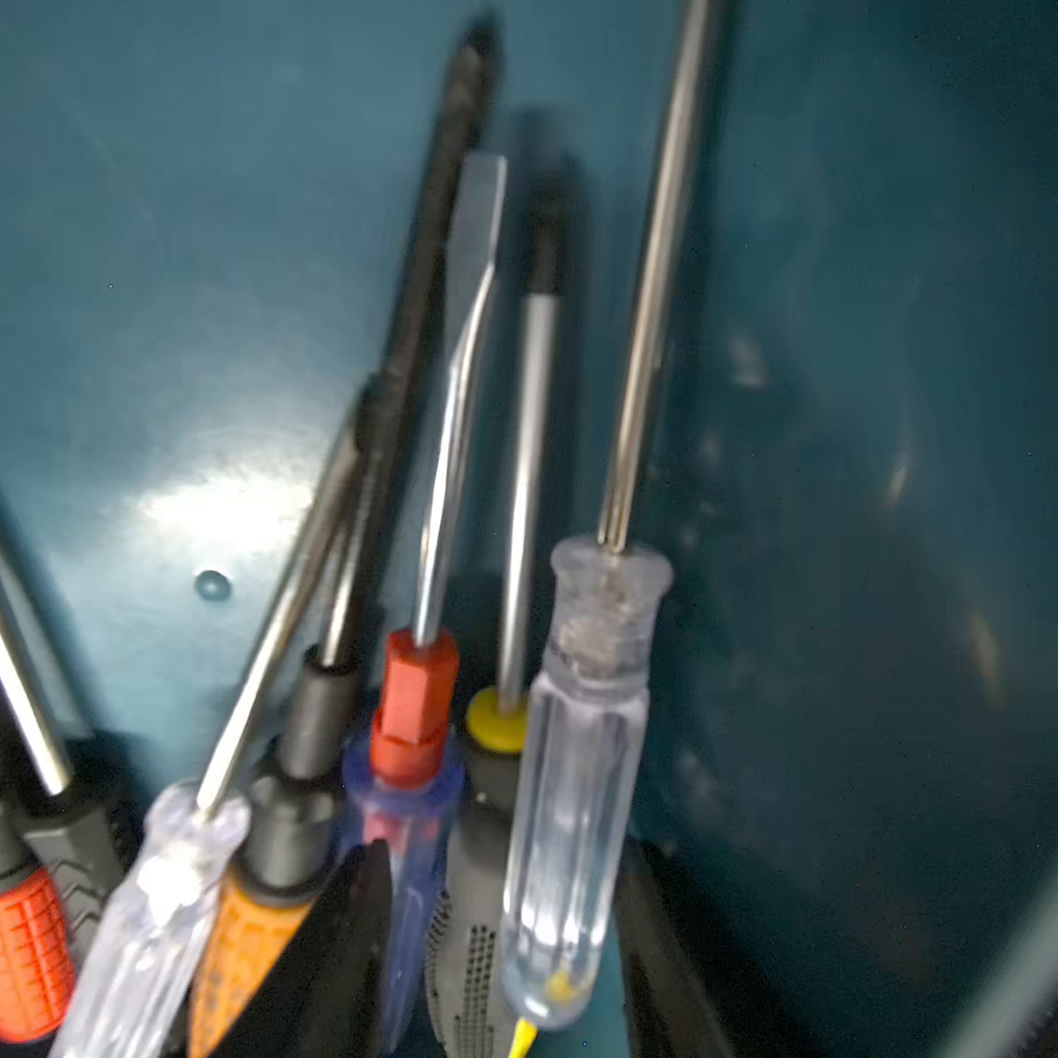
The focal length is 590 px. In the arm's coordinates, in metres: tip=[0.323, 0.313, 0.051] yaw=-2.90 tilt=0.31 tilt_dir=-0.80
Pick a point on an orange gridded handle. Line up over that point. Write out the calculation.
Orange gridded handle: at (11, 931)
Where the gripper would land: (512, 874)
Gap right in the picture: about -0.089 m
Gap up in the picture: about -0.017 m
Picture right, in the arm's axes = (cos(yaw), sin(yaw)) = (cos(-2.90), sin(-2.90)) = (-0.971, -0.239)
Picture up, in the arm's axes = (-sin(yaw), cos(yaw)) = (0.239, -0.971)
Move = gap right * picture right + gap up * picture up = -0.089 * (-0.971, -0.239) + (-0.017) * (0.239, -0.971) = (0.082, 0.038) m
New position = tip + move = (0.323, 0.313) + (0.082, 0.038) = (0.405, 0.351) m
Distance to move = sqrt(0.082^2 + 0.038^2) = 0.090 m
Already lined up (within 0.02 m)? 0.090 >= 0.02, so no
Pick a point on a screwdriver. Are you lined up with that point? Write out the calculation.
Screwdriver: at (404, 777)
Where the gripper would land: (512, 874)
Gap right in the picture: about -0.015 m
Gap up in the picture: about 0.019 m
Picture right, in the arm's axes = (cos(yaw), sin(yaw)) = (cos(-2.90), sin(-2.90)) = (-0.971, -0.239)
Picture up, in the arm's axes = (-sin(yaw), cos(yaw)) = (0.239, -0.971)
Move = gap right * picture right + gap up * picture up = -0.015 * (-0.971, -0.239) + 0.019 * (0.239, -0.971) = (0.019, -0.015) m
New position = tip + move = (0.323, 0.313) + (0.019, -0.015) = (0.342, 0.298) m
Distance to move = sqrt(0.019^2 + (-0.015)^2) = 0.024 m
Lined up (within 0.02 m)? 0.024 >= 0.02, so no
